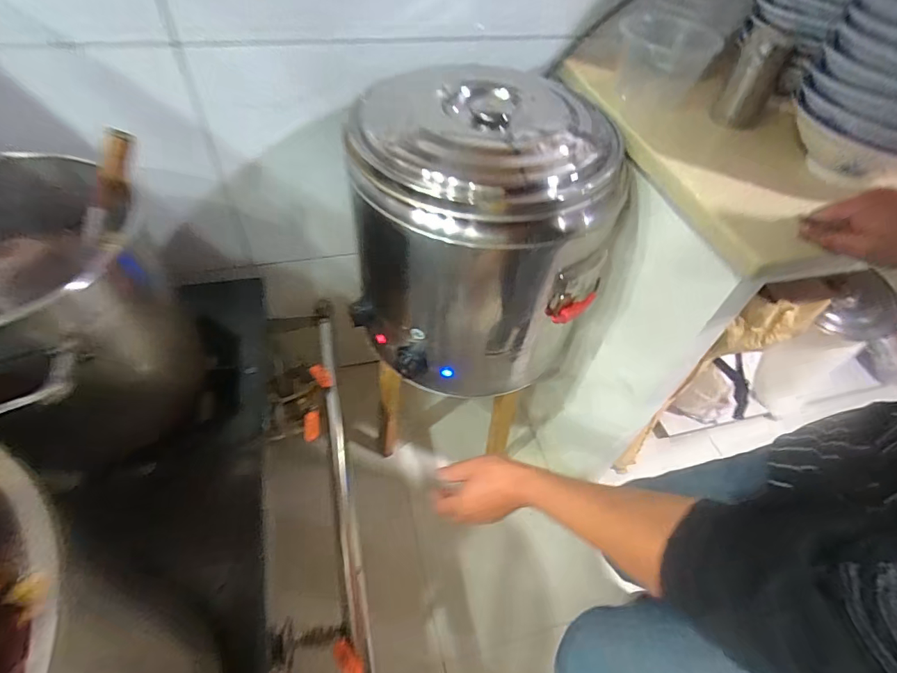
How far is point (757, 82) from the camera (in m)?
0.620
